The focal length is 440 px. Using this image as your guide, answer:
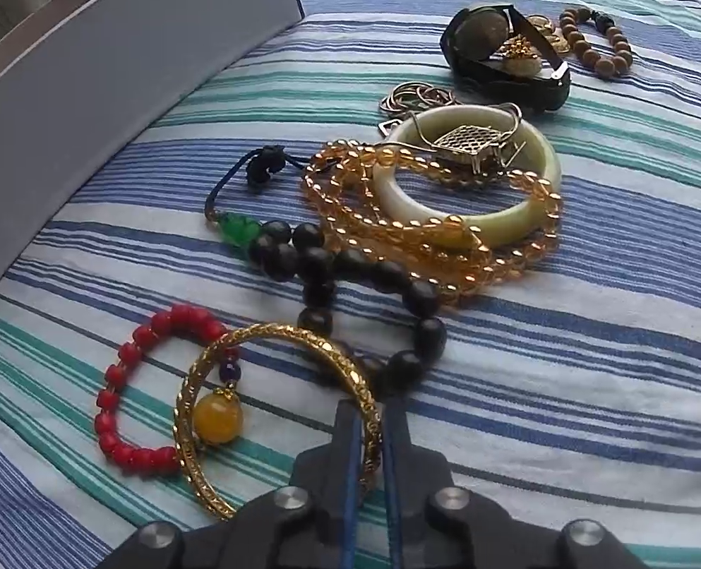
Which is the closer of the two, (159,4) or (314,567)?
(314,567)

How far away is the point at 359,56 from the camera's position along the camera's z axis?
0.816ft

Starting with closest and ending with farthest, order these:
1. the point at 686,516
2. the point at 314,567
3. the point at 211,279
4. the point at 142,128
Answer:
the point at 314,567 → the point at 686,516 → the point at 211,279 → the point at 142,128

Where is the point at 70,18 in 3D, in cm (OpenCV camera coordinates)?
(-16.3, -15.4, 17.6)

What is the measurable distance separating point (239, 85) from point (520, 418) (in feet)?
0.834

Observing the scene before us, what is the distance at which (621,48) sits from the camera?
0.663 feet

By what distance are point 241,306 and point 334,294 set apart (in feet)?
0.126

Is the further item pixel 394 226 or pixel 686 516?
pixel 394 226

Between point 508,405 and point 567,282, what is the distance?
5.1 centimetres

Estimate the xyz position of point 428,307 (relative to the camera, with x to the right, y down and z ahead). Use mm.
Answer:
(25, 7, 139)

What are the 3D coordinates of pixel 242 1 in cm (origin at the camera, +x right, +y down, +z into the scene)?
(-7.8, -19.9, 25.2)

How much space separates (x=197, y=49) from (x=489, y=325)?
0.257 metres

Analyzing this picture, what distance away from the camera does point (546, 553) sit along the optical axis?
6.1cm

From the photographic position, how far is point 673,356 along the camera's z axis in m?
0.118

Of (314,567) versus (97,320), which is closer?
(314,567)

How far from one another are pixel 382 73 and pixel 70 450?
0.252m

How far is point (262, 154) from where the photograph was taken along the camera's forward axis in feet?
0.630

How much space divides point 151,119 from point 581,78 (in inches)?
10.67

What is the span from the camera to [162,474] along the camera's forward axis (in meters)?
0.136

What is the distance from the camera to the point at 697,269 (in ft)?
0.432

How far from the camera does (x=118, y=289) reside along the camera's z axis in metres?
0.188

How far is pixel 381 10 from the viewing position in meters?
0.281

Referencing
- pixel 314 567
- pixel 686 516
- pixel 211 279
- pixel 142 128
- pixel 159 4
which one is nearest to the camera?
pixel 314 567
